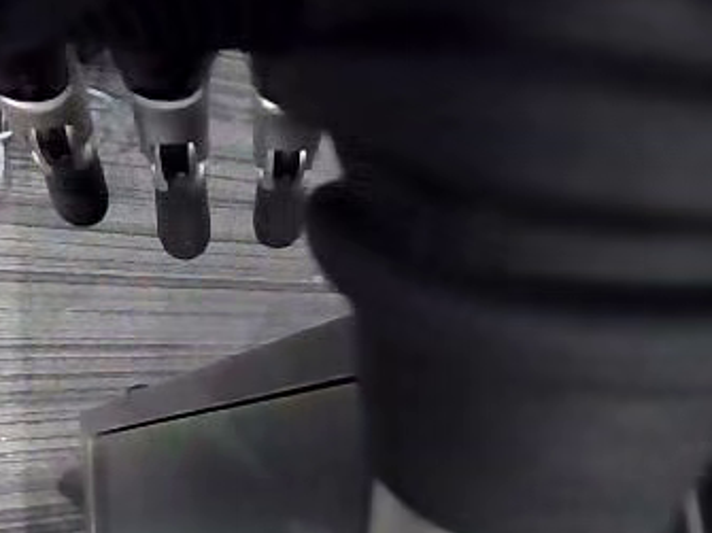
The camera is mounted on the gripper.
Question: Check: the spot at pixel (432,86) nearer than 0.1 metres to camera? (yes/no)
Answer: Yes

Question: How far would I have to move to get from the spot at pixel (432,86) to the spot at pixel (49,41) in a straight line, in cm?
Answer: ~6.8 centimetres

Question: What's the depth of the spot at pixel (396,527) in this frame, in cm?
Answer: Close to 7.2 centimetres.

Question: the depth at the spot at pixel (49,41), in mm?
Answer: Close to 95 millimetres.

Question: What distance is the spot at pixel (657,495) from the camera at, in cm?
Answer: That's 6.7 centimetres.

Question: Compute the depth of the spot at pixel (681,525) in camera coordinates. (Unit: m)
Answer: It's 0.113 metres away.

